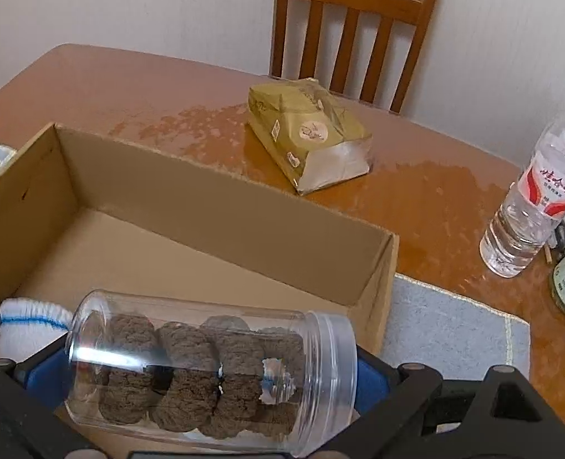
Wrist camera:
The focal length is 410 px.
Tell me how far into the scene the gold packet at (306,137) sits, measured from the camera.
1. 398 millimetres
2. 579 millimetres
1.
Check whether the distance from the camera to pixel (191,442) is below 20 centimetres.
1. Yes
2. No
1.
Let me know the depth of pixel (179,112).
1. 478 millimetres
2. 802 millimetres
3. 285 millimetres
1.
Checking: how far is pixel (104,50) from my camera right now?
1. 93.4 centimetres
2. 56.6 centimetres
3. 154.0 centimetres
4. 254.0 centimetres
2.
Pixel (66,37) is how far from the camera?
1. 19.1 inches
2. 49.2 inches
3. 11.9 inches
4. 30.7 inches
2.
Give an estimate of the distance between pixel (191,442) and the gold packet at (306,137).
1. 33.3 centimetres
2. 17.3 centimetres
1.
